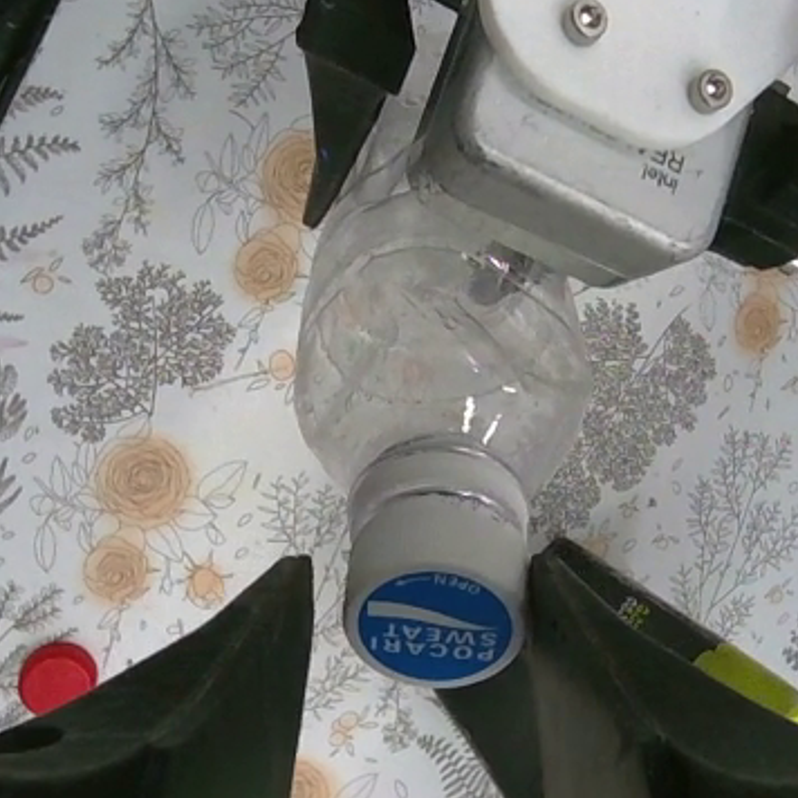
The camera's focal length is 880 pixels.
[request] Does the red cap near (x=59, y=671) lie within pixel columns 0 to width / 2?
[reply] Yes
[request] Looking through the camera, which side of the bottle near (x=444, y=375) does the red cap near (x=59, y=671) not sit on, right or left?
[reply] Right
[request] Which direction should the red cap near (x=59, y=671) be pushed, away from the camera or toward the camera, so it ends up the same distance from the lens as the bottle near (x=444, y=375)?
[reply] Toward the camera
